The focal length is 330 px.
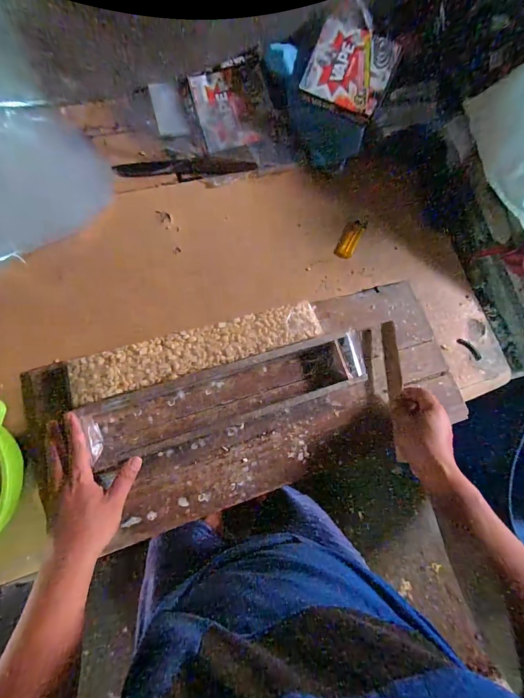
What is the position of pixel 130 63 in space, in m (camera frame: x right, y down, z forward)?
(-0.231, -0.501, 0.586)

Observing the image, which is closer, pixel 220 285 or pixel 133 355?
pixel 133 355

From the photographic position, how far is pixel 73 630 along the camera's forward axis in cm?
33.4

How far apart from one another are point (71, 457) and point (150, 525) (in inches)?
5.61

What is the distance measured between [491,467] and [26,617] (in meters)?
0.908

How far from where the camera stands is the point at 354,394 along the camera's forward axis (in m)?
0.540

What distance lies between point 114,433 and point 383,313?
47.5 centimetres

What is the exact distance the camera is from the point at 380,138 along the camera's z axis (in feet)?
1.959

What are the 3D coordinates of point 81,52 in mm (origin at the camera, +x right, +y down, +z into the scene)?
(-304, -500, 563)

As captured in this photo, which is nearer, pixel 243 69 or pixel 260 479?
pixel 260 479

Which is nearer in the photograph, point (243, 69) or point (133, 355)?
point (133, 355)

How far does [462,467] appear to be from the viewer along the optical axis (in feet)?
2.780

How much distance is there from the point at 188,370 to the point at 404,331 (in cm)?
37.6

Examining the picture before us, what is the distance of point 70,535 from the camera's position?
0.375 metres

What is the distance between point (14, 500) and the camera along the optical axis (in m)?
0.398

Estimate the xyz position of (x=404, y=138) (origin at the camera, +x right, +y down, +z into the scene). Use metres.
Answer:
(0.253, -0.374, 0.593)

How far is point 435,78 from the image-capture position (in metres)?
0.568

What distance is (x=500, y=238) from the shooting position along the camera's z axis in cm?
64.3

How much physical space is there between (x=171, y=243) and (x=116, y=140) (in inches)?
8.35

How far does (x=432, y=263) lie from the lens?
636 mm

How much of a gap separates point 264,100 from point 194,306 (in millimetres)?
406
